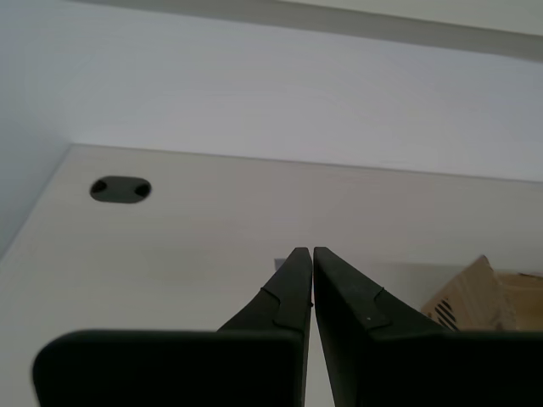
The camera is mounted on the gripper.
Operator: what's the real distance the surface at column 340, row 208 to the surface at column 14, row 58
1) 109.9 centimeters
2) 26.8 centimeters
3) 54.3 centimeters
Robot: 3
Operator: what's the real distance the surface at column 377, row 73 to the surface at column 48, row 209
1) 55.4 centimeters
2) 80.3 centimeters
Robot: 1
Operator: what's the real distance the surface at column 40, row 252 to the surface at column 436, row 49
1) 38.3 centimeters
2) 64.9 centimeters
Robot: 2
